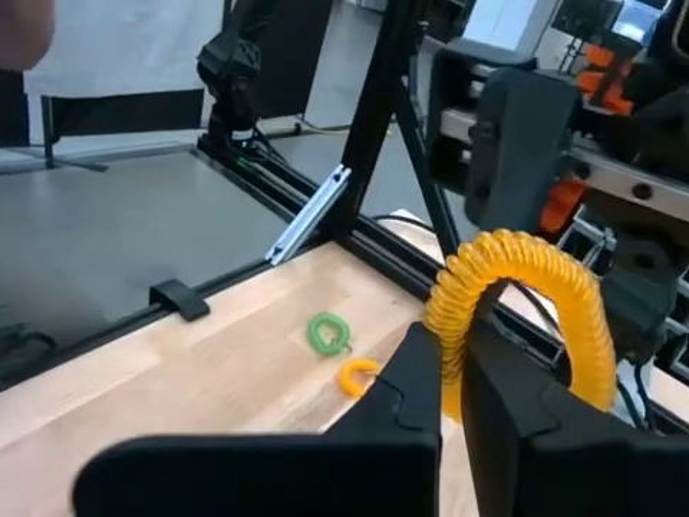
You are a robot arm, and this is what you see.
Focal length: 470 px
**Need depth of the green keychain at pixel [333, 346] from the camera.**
47.9 centimeters.

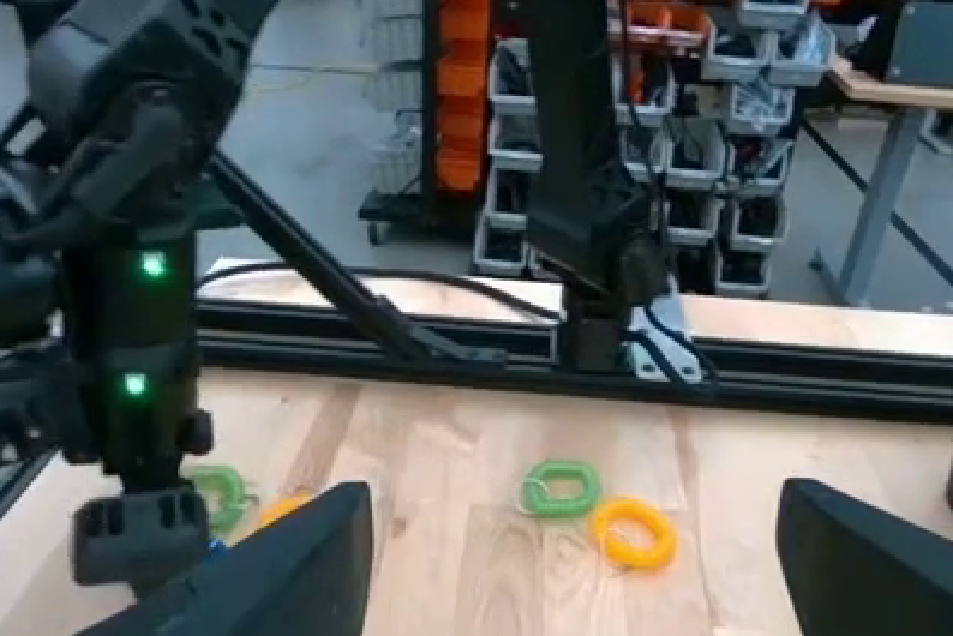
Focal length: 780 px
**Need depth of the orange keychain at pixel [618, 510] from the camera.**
48.9 centimeters.

